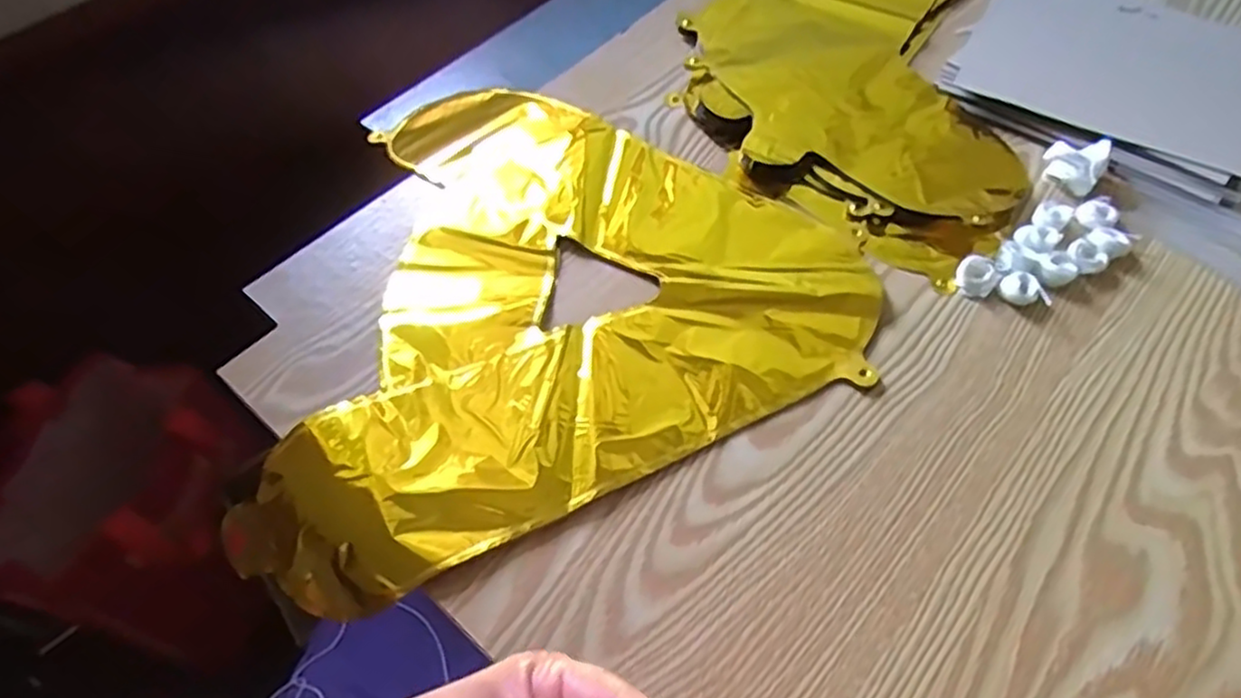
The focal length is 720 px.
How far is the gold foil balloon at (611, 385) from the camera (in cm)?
45.2
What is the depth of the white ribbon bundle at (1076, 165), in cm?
46.4
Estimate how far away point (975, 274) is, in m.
0.42
